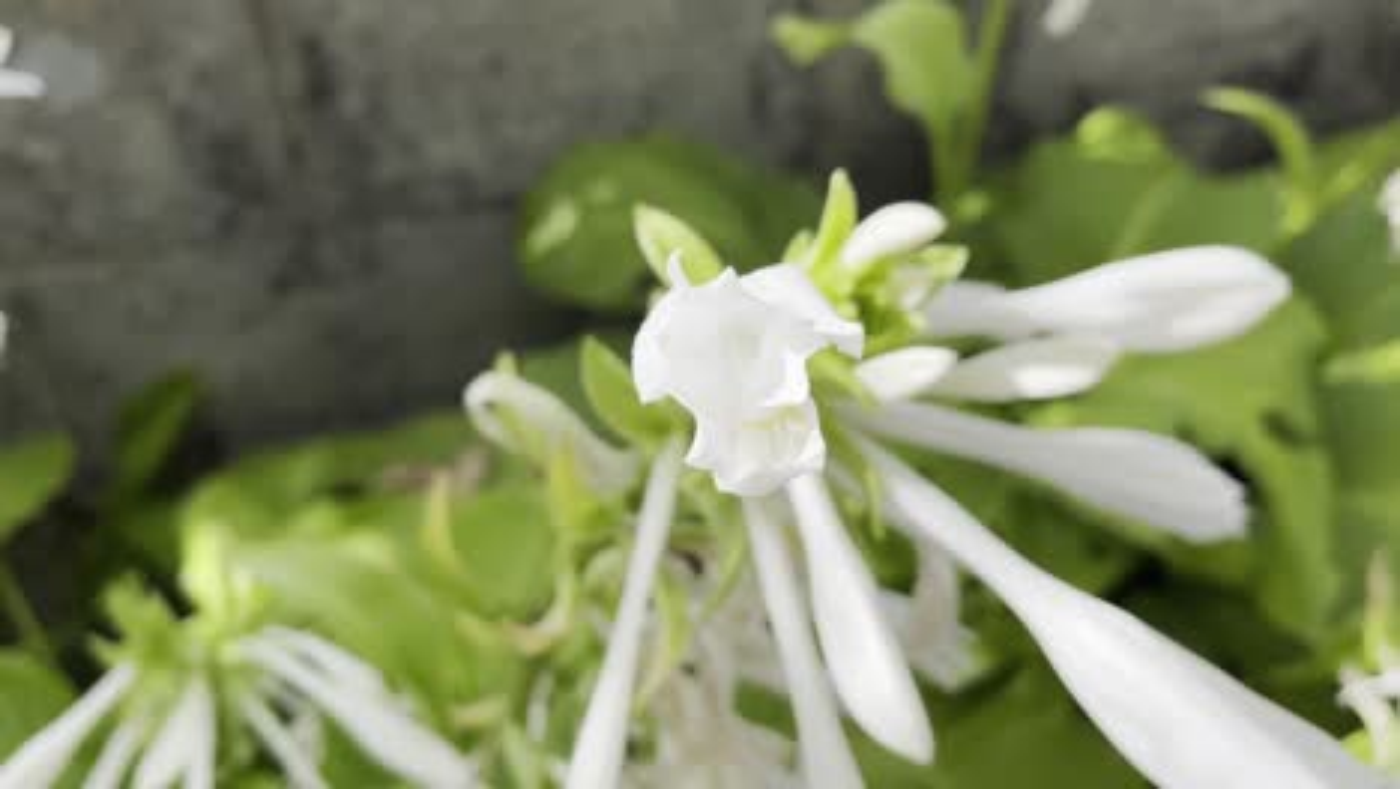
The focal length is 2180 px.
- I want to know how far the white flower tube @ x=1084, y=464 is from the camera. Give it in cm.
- 30.7 centimetres
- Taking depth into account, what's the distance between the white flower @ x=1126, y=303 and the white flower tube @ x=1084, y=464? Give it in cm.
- 2.5 centimetres
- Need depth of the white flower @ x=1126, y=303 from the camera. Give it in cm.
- 29.5 centimetres
